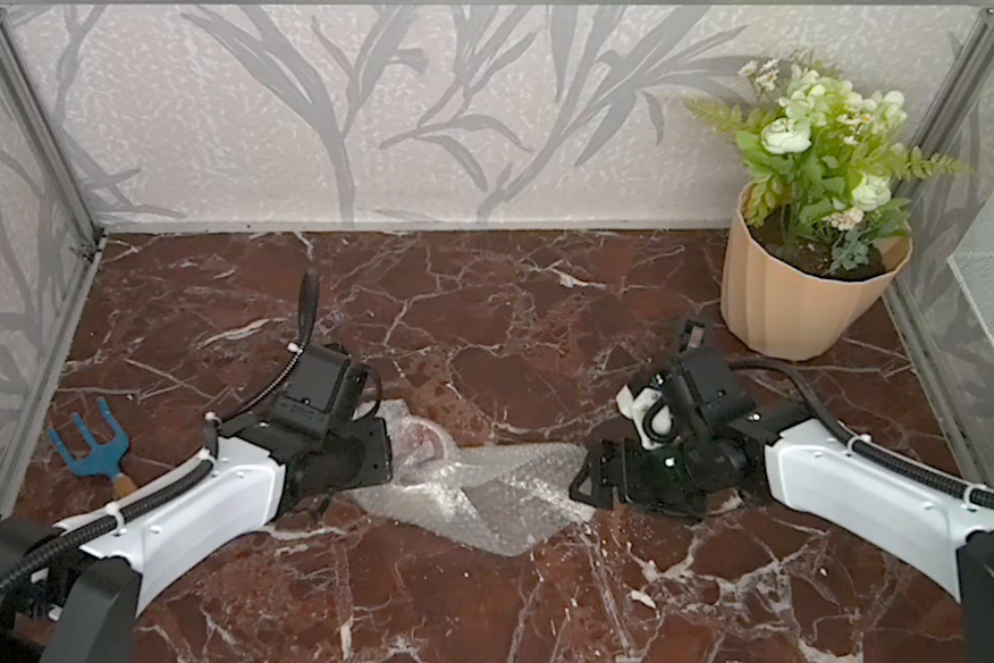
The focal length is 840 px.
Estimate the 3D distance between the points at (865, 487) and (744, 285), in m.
0.48
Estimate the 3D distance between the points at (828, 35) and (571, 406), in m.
0.56
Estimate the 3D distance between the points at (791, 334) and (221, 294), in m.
0.75
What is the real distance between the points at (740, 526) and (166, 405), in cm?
69.8
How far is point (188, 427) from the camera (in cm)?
102.0
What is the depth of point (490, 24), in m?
1.03
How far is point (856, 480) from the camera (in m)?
0.57
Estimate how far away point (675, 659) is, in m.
0.85
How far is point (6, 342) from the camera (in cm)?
106.8
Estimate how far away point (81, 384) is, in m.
1.07
